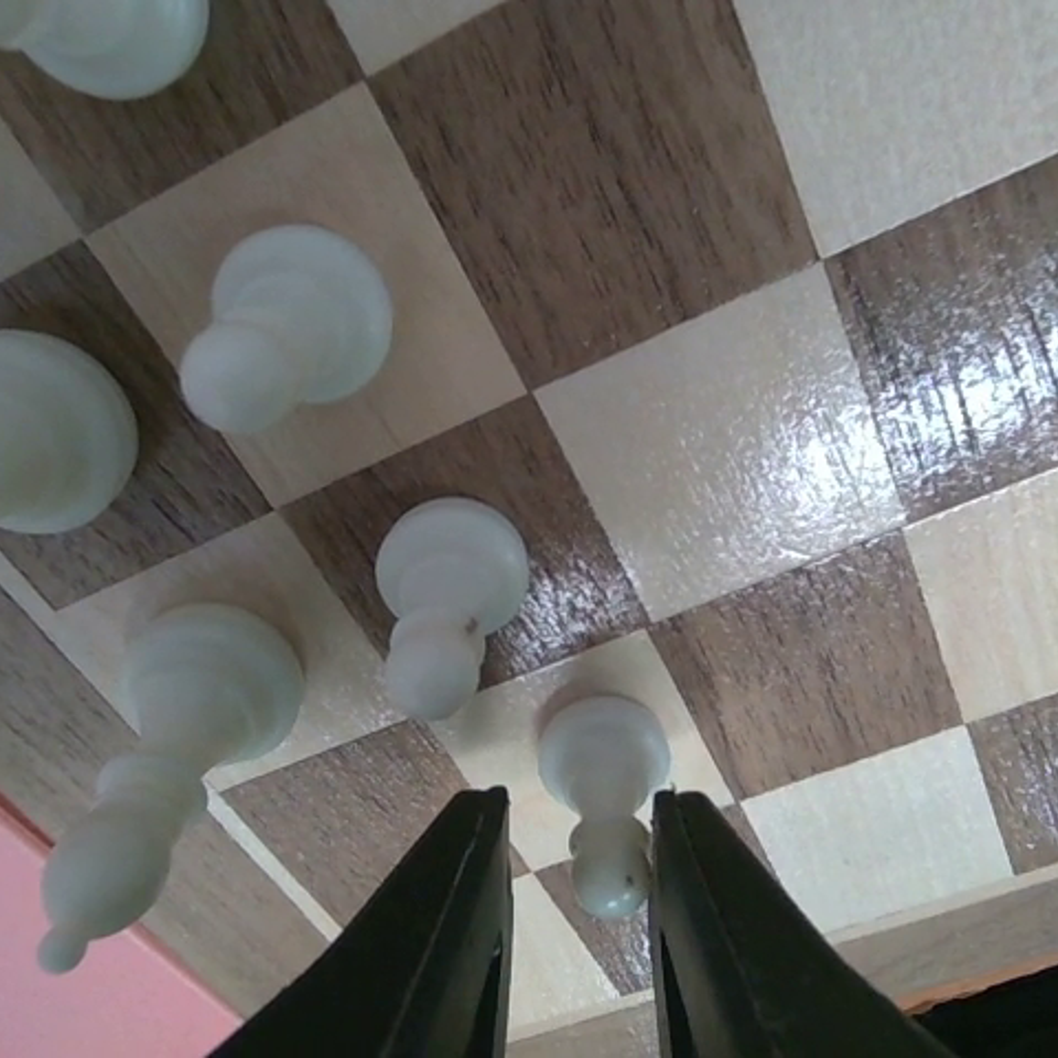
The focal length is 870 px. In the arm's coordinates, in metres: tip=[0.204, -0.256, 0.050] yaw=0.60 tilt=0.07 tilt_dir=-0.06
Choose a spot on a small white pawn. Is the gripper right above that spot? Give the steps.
Small white pawn: pixel (300, 331)
Where the gripper would land: (584, 844)
Gap right in the picture ≈ -0.023 m
Gap up in the picture ≈ 0.057 m
Picture right, in the arm's axes = (cos(yaw), sin(yaw)) = (cos(0.60), sin(0.60)) = (0.825, 0.565)
Picture up, in the arm's axes = (-sin(yaw), cos(yaw)) = (-0.565, 0.825)
Move = gap right × picture right + gap up × picture up = -0.023 × (0.825, 0.565) + 0.057 × (-0.565, 0.825) = (-0.051, 0.034) m
Goal = tip + move = (0.204, -0.256) + (-0.051, 0.034) = (0.153, -0.222) m
Length of the move = √((-0.051)² + 0.034²) = 0.061 m
Lined up (within 0.02 m)? 0.061 ≥ 0.02, so no
